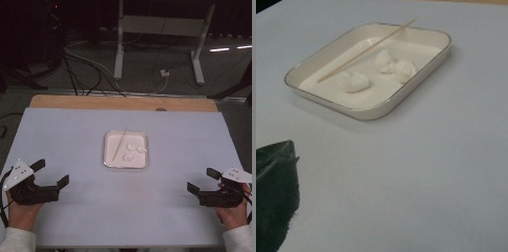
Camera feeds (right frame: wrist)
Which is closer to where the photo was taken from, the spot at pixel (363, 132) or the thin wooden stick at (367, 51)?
the spot at pixel (363, 132)
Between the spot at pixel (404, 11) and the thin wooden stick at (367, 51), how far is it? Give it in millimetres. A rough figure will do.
about 123 millimetres
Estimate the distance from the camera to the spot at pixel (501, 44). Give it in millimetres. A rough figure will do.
about 320 millimetres
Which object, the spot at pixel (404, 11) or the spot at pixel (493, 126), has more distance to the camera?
the spot at pixel (404, 11)
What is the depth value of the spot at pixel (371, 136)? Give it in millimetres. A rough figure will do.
about 262 millimetres
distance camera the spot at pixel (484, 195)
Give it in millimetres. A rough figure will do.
about 189 millimetres
